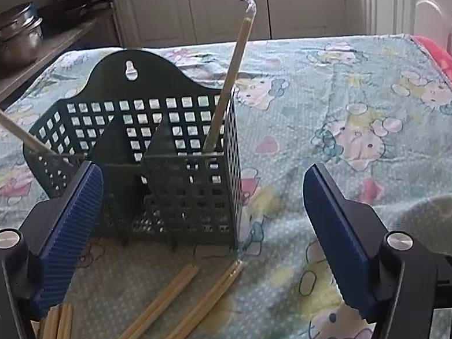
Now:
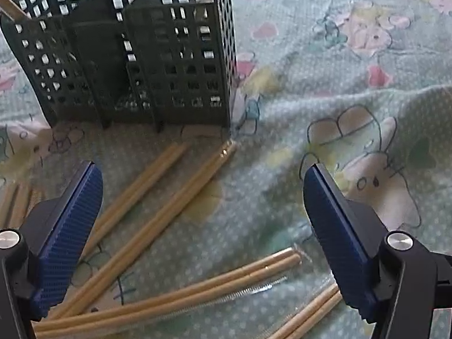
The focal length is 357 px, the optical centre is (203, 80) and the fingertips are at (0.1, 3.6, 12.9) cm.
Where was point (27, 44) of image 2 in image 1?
[49, 173]
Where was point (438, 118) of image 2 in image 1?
[424, 228]
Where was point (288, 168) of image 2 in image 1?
[289, 286]
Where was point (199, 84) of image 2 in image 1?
[208, 203]
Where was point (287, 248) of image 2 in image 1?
out of view
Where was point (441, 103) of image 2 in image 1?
[426, 215]
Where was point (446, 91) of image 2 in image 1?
[431, 204]
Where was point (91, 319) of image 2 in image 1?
out of view
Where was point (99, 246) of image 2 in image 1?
out of view
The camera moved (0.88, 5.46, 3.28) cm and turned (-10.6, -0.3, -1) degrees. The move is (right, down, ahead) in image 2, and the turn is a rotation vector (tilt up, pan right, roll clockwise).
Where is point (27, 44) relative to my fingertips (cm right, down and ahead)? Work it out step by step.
Same point in image 1: (49, 173)
Lens distortion: too large to triangulate
Depth by eye ≈ 26.4 cm
Right of the camera ≈ -14.3 cm
Down from the camera ≈ -2.9 cm
Offset = (right, down, depth) - fingertips = (-14.3, -2.9, 26.4) - (0.1, 3.6, 12.9) = (-14.4, -6.5, 13.5) cm
Between the fingers? no
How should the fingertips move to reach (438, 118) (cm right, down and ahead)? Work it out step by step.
Same point in image 1: (424, 228)
Lens distortion: too large to triangulate
Depth by eye ≈ 22.6 cm
Right of the camera ≈ 17.9 cm
Down from the camera ≈ 2.9 cm
Offset = (right, down, depth) - fingertips = (17.9, 2.9, 22.6) - (0.1, 3.6, 12.9) = (17.8, -0.7, 9.7) cm
Between the fingers? no
